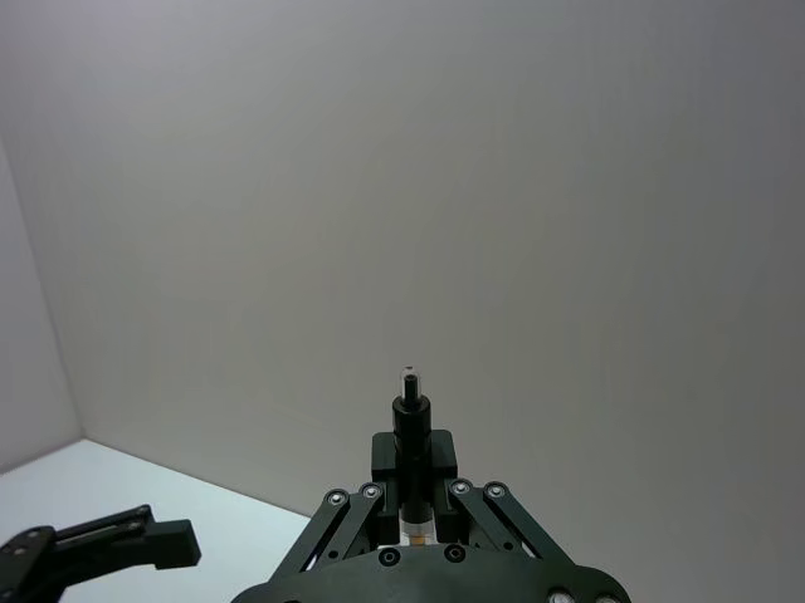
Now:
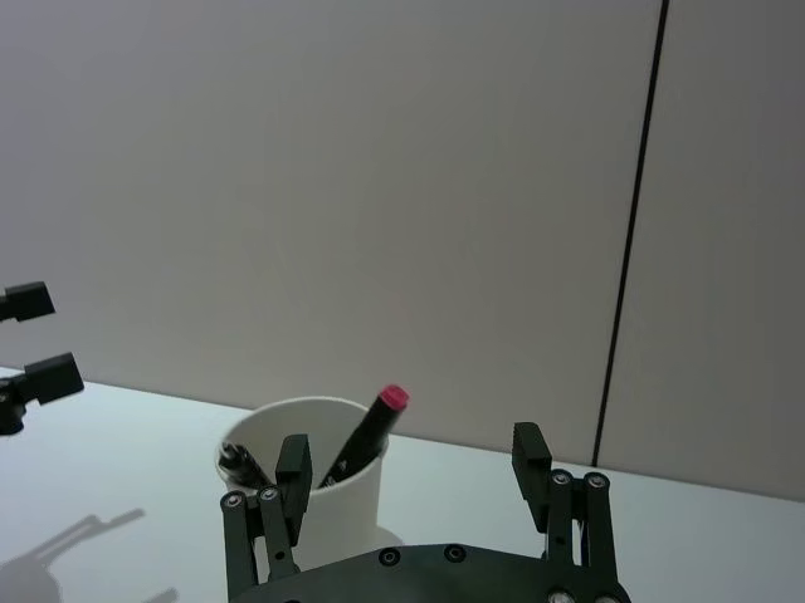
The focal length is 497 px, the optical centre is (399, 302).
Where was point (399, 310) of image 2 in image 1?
[552, 470]
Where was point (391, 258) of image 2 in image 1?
[541, 416]
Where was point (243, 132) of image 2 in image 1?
[391, 292]
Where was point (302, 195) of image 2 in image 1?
[447, 350]
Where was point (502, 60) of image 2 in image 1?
[655, 225]
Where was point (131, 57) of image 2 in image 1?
[296, 230]
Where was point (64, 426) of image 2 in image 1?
[240, 551]
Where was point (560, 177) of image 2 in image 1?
[737, 345]
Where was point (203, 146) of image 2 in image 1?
[356, 303]
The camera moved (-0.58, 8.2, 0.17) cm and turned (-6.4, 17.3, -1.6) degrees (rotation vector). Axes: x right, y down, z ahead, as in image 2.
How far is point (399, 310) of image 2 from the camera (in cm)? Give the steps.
Match in image 1: (552, 470)
Lens distortion: small
With the camera's turn undone = (552, 470) rotated by (6.4, -17.3, 1.6) degrees = (391, 406)
Parallax in y = 406 - 310 = 96 px
Pixels from centre = 406 - 302 = 104 px
Depth = (focal length × move down - pixels from centre × move ahead) / parallax = (497 × 8.2 - 104 × 0.17) / 96 = (4075.4 - 17.68) / 96 = 4057.72 / 96 = 42.3 cm
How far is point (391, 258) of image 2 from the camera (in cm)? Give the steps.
Match in image 1: (541, 416)
Lens distortion: small
With the camera's turn undone = (541, 416) rotated by (6.4, -17.3, 1.6) degrees = (384, 357)
Parallax in y = 357 - 258 = 99 px
Pixels from centre = 357 - 302 = 55 px
Depth = (focal length × move down - pixels from centre × move ahead) / parallax = (497 × 8.2 - 55 × 0.17) / 99 = (4075.4 - 9.35) / 99 = 4066.05 / 99 = 41.1 cm
